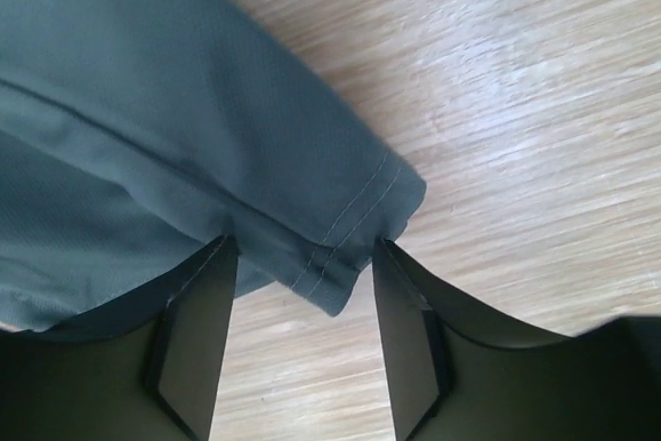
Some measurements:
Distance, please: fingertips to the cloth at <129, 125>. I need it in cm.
6.7 cm
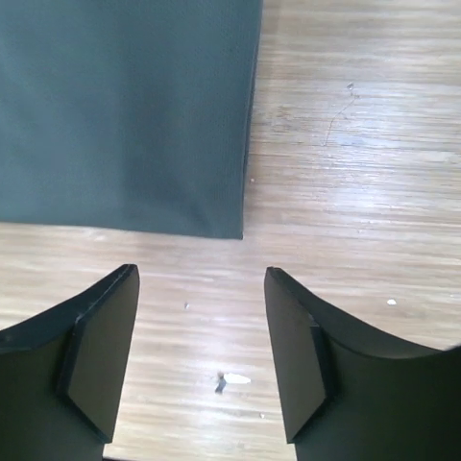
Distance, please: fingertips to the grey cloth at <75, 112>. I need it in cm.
9.8 cm
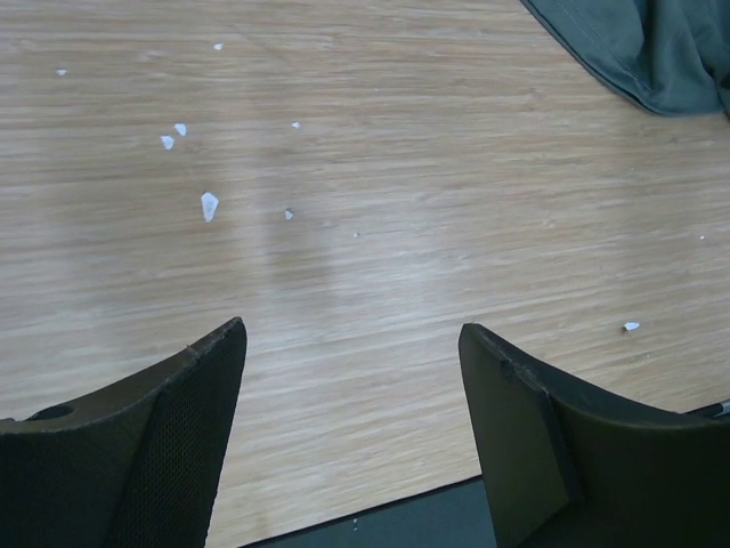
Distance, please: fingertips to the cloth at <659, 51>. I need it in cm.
34.3 cm
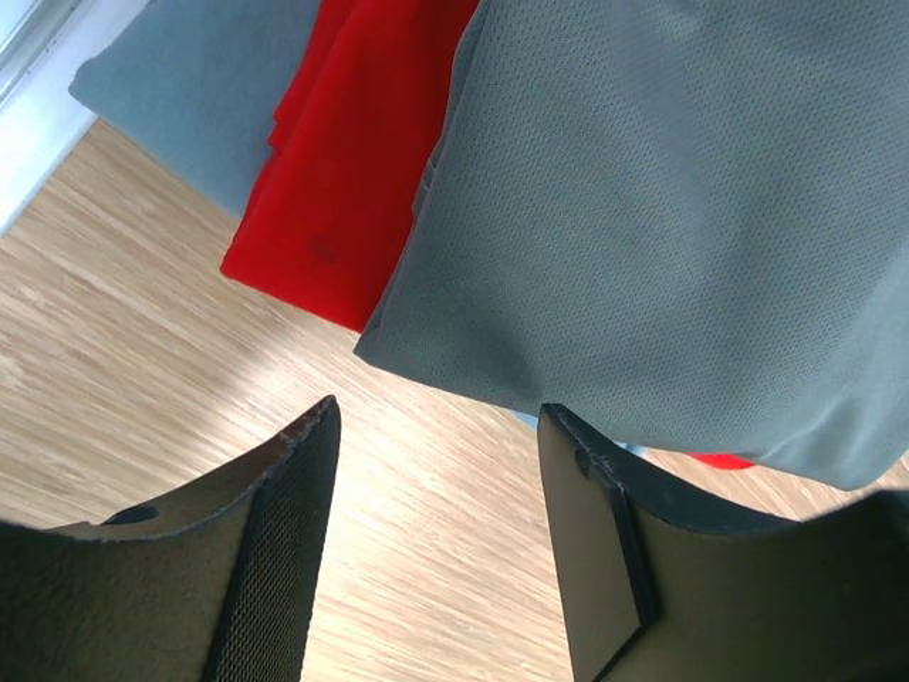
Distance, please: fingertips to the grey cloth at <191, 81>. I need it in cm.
11.3 cm
